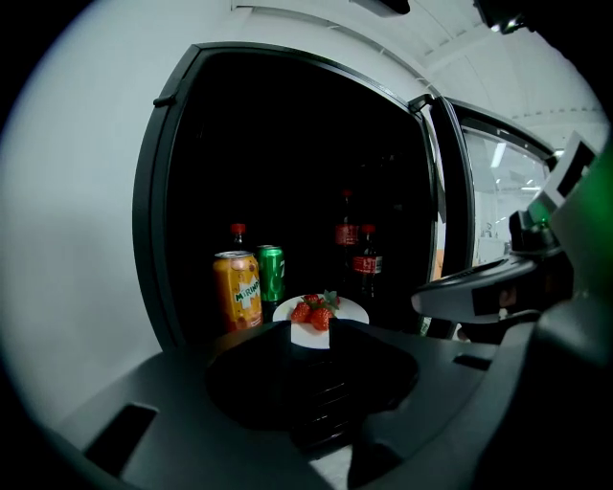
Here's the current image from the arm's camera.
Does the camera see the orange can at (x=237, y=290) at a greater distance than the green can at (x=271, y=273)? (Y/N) N
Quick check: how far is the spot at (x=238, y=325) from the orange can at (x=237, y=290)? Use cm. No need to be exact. Approximately 5 cm.
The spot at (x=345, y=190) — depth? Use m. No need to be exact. Depth: 0.30 m.
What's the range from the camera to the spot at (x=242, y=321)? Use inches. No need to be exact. Somewhere near 7 in.
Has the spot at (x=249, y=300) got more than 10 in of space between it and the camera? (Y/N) N
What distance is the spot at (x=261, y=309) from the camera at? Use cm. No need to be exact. Close to 19 cm.
